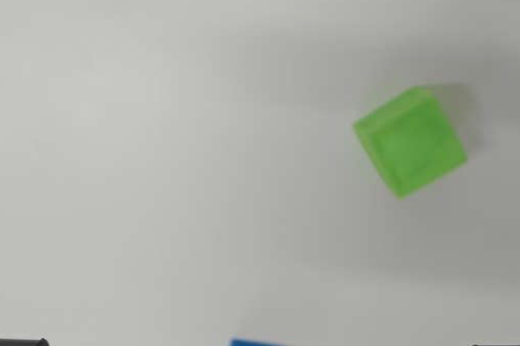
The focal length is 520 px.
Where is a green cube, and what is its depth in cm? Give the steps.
Location: (409, 139)
Opposite edges: (388, 103), (433, 179)
Apparent span = √((433 - 388)² + (179 - 103)²) = 88 px
Real span ≈ 6.6 cm
Distance = focal length × real span / apparent span = 520 × 6.6 / 88 = 39.0 cm
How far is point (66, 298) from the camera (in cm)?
45.7
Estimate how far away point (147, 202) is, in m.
0.431
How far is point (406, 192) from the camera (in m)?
0.375
